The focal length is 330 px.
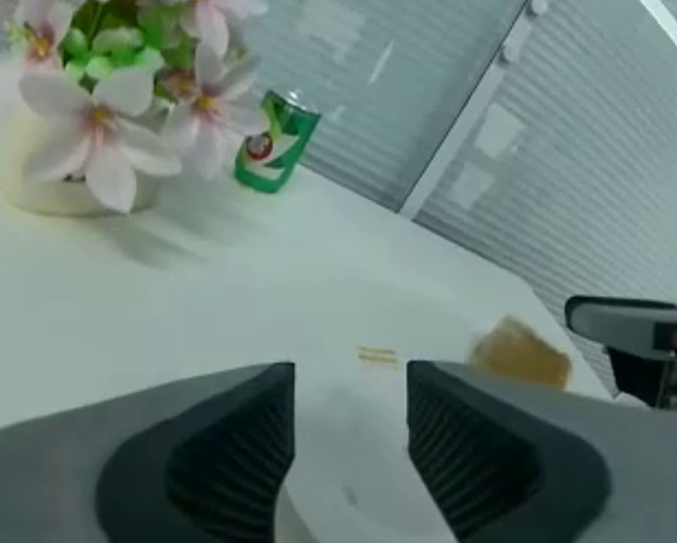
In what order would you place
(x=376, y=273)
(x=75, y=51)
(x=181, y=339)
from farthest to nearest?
(x=376, y=273)
(x=181, y=339)
(x=75, y=51)

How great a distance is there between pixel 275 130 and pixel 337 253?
13.9 cm

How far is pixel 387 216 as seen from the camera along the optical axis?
510 mm

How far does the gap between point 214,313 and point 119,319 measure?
0.181ft

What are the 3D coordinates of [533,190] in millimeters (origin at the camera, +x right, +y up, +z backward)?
(379, 148, -569)

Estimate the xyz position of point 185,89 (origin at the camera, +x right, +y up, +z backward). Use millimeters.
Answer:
(-79, 89, -142)

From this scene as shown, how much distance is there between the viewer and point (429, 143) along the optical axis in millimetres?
531

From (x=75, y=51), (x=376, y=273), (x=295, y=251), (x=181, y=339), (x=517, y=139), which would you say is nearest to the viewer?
(x=75, y=51)

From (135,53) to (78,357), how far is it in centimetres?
13.8

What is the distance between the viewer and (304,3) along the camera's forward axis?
40.5cm

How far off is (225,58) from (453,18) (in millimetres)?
464

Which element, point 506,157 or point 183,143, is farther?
point 506,157

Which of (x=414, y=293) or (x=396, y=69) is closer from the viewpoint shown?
(x=414, y=293)

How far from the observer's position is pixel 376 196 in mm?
586

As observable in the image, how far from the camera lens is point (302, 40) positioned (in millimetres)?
438

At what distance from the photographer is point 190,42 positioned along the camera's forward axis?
0.136 metres

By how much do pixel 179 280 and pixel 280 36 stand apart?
1.433ft

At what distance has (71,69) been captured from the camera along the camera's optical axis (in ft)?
0.326

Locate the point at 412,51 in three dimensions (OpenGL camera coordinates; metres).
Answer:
(0.117, 0.348, -0.445)

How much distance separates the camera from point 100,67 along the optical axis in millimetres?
105

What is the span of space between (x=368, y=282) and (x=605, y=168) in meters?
0.600

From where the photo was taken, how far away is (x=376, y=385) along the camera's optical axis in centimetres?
22.0
